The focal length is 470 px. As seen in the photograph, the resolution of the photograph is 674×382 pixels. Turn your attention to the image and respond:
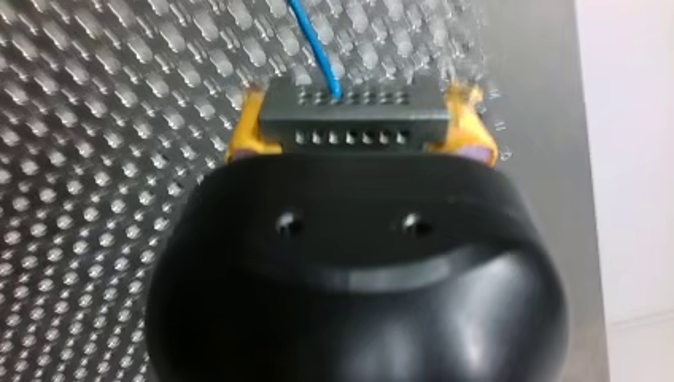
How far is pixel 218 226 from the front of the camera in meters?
0.091

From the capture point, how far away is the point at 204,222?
0.095m

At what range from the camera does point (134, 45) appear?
0.266m

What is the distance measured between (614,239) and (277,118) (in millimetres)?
336

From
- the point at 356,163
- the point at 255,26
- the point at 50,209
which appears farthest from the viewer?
the point at 50,209

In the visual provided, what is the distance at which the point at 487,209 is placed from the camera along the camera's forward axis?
0.093 meters

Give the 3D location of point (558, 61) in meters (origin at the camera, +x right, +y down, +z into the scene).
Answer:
(0.125, -0.075, 0.269)

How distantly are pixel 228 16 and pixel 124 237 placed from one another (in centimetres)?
16.2

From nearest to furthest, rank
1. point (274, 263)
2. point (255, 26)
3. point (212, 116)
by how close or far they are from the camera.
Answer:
point (274, 263) → point (255, 26) → point (212, 116)

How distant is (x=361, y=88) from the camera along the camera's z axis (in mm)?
153

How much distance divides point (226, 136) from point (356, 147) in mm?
161

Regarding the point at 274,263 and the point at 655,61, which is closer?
the point at 274,263

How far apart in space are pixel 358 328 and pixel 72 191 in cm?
28.5

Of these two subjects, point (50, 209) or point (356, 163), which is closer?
point (356, 163)

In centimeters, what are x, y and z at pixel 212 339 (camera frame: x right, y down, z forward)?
(-2.2, 2.6, 8.6)

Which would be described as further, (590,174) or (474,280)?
(590,174)

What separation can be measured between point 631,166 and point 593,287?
0.298 ft

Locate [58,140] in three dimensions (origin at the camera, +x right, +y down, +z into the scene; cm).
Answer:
(-16.9, -3.3, 29.0)

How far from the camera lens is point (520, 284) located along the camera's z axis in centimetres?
8.7

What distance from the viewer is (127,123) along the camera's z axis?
0.285 metres

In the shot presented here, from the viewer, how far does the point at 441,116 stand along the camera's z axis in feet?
0.459

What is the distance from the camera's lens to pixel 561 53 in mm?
267

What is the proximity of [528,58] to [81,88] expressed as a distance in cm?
25.5
